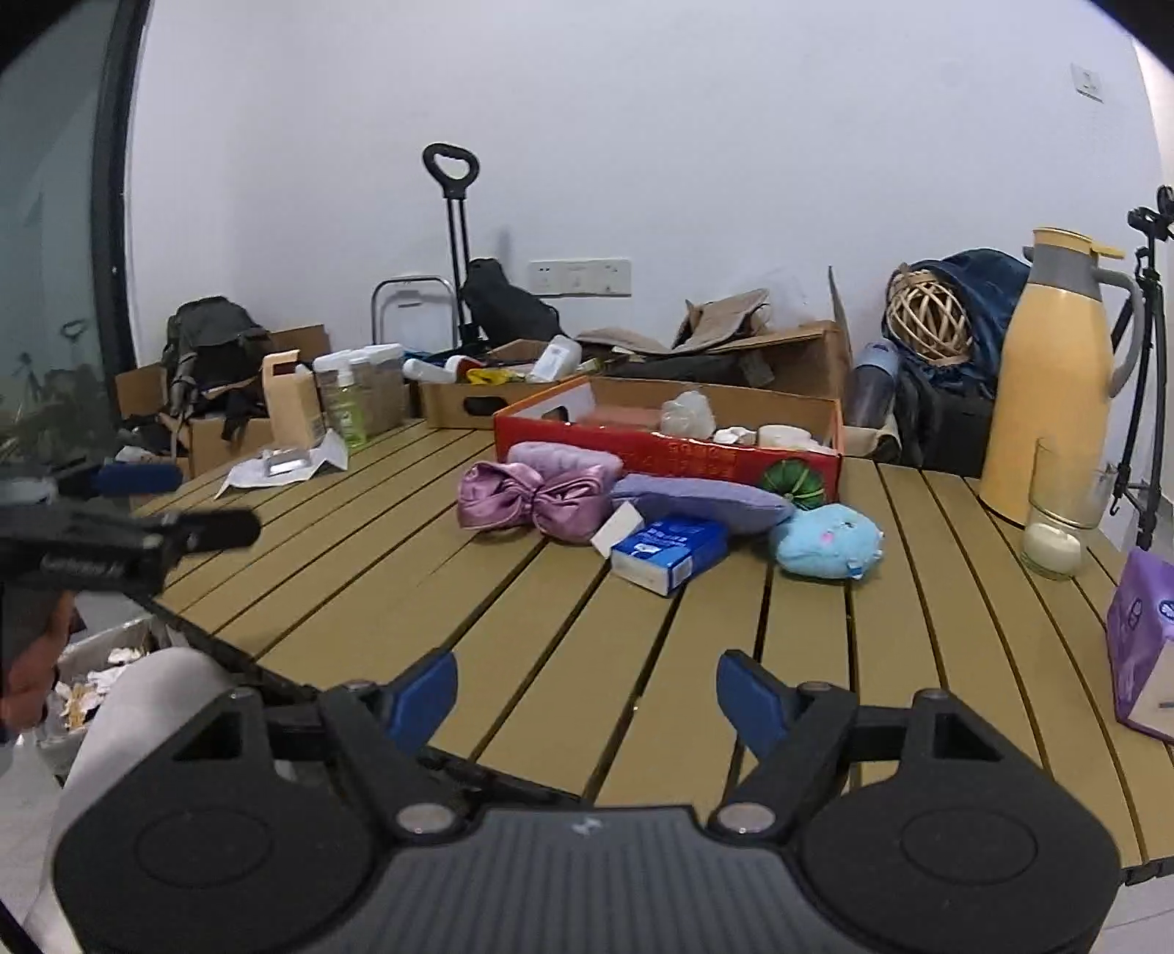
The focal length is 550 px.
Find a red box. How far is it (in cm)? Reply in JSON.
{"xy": [660, 448], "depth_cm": 45.8}
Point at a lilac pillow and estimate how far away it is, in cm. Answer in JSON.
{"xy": [704, 501], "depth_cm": 39.1}
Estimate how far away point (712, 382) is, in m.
0.691
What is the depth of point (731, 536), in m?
0.431
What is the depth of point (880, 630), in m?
0.311
